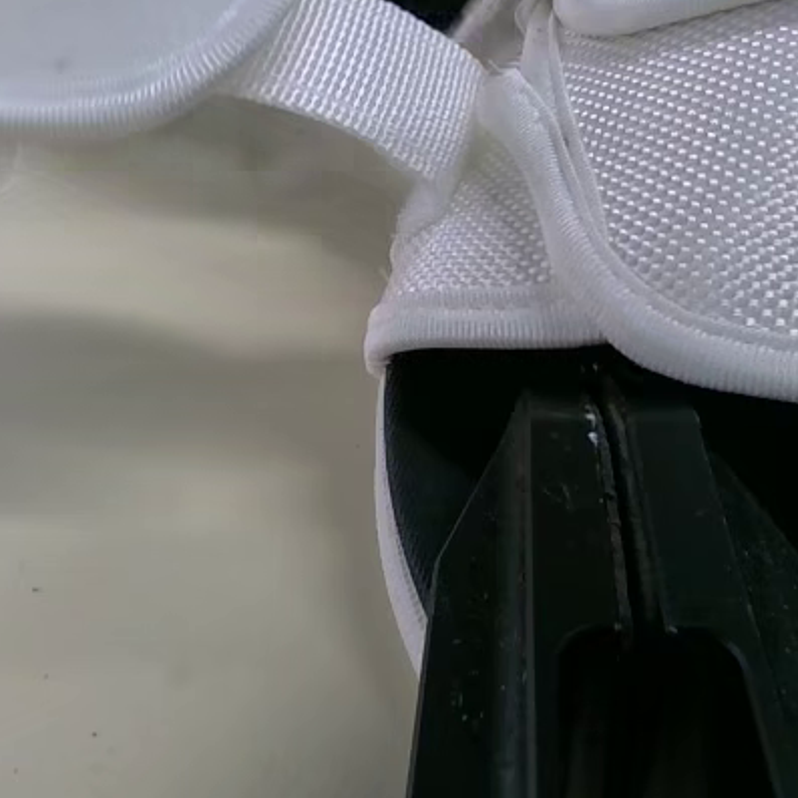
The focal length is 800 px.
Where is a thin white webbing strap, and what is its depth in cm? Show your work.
Position in the image: (350, 61)
Edge pixels: (275, 32), (469, 124)
Size in pixels = √((469 - 275)² + (124 - 32)²) = 215 px
Real size ≈ 2.5 cm
Distance from the camera = focal length · real size / size in pixels = 800 · 2.5 / 215 = 9.3 cm
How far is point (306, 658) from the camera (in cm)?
9.7
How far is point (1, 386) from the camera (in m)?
0.126
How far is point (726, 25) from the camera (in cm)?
9.3
